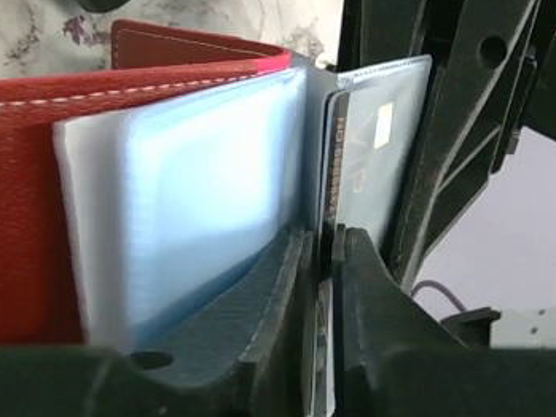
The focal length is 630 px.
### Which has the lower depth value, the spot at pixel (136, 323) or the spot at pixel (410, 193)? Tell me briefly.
The spot at pixel (136, 323) sits closer.

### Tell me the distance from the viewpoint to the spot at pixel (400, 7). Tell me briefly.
It's roughly 17.3 centimeters from the lens.

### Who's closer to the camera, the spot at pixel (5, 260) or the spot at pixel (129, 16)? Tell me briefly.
It looks like the spot at pixel (5, 260) is nearer.

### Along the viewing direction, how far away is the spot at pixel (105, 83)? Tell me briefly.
It's about 9.8 centimeters away.

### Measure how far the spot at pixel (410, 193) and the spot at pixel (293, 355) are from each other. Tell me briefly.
Around 9.3 centimeters.

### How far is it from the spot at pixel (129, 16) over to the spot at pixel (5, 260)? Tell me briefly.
Somewhere around 17.4 centimeters.

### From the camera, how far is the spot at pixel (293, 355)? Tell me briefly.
Roughly 9.1 centimeters.

